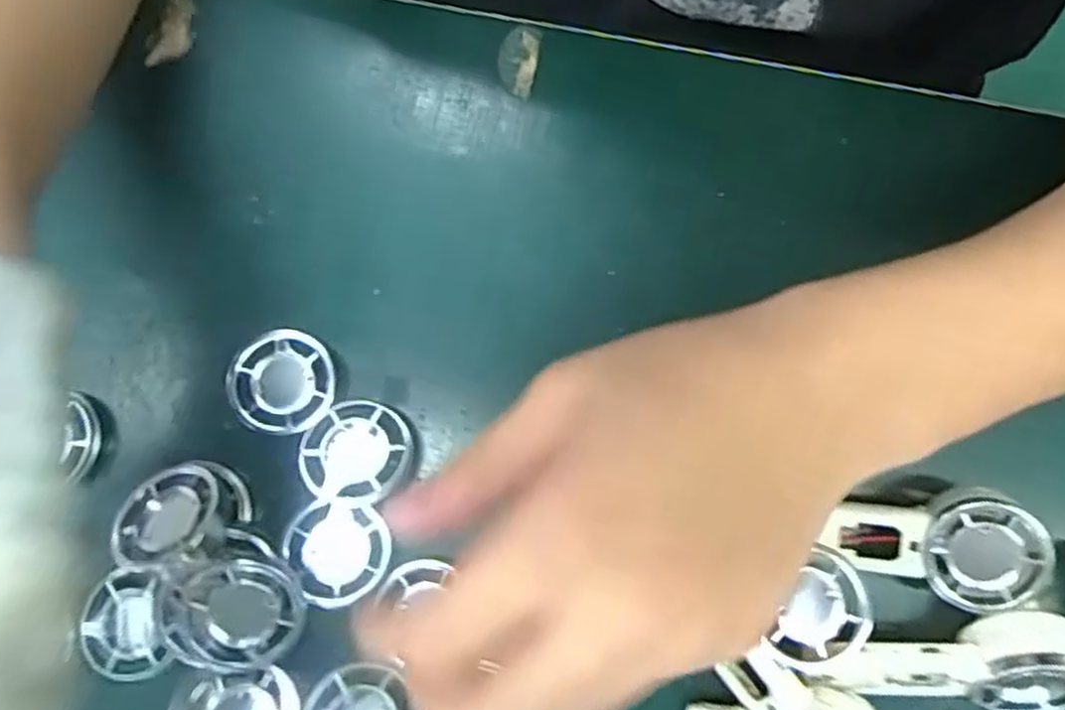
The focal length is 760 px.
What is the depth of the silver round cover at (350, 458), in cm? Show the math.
Endpoints: (298, 451), (418, 451)
True size ≈ 4.4 cm
Size in pixels = 418 − 298 = 120 px
Distance = focal length × true size ÷ size in pixels = 760 × 4.4 ÷ 120 = 27.9 cm
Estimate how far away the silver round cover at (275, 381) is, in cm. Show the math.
Endpoints: (226, 381), (337, 381)
True size ≈ 4.2 cm
Size in pixels = 337 − 226 = 111 px
Distance = focal length × true size ÷ size in pixels = 760 × 4.2 ÷ 111 = 28.8 cm
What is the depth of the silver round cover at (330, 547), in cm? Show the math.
Endpoints: (336, 498), (336, 609)
True size ≈ 4.0 cm
Size in pixels = 609 − 498 = 111 px
Distance = focal length × true size ÷ size in pixels = 760 × 4.0 ÷ 111 = 27.4 cm
